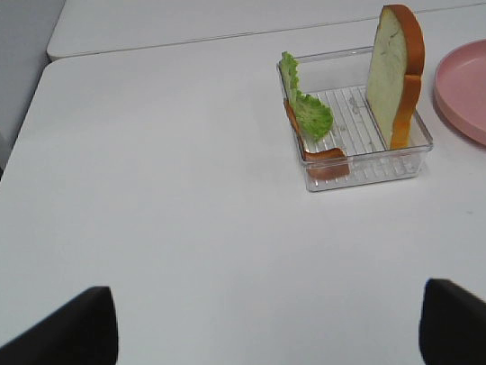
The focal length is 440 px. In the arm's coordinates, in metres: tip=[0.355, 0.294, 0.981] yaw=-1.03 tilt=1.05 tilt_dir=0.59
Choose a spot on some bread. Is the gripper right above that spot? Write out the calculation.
Bread: at (398, 58)
Going straight down, the gripper lands: below the picture
Error right in the picture ≈ 0.125 m
Error up in the picture ≈ 0.336 m
Picture right, in the arm's axes = (cos(yaw), sin(yaw)) = (cos(-1.03), sin(-1.03)) = (0.515, -0.857)
Picture up, in the arm's axes = (-sin(yaw), cos(yaw)) = (0.857, 0.515)
Move = error right × picture right + error up × picture up = 0.125 × (0.515, -0.857) + 0.336 × (0.857, 0.515) = (0.352, 0.066) m
New position = tip + move = (0.355, 0.294) + (0.352, 0.066) = (0.707, 0.360) m
Length of the move = √(0.352² + 0.066²) = 0.358 m
Lined up (within 0.02 m)? 0.358 ≥ 0.02, so no
